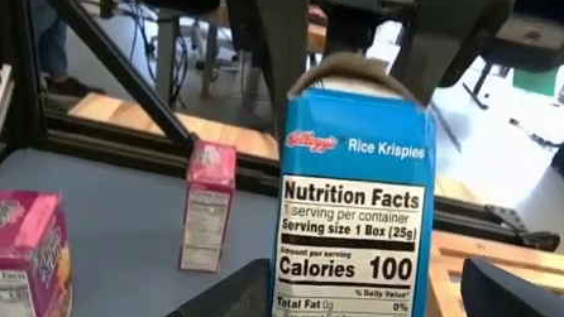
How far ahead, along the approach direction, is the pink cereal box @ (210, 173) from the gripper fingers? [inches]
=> 11in
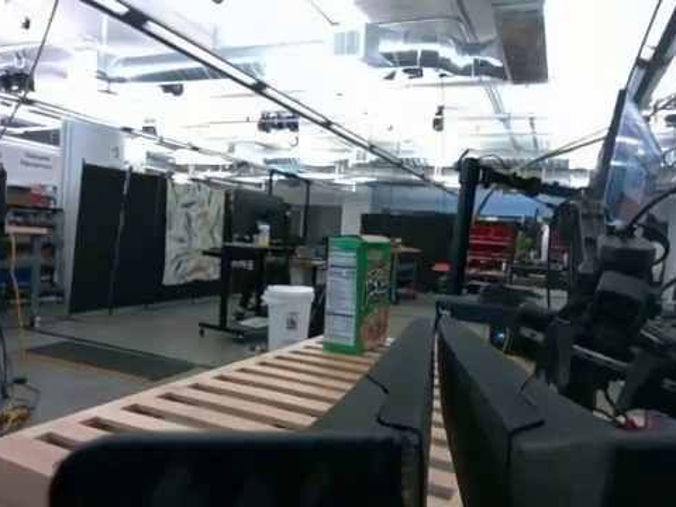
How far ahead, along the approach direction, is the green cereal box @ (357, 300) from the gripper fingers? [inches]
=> 13in
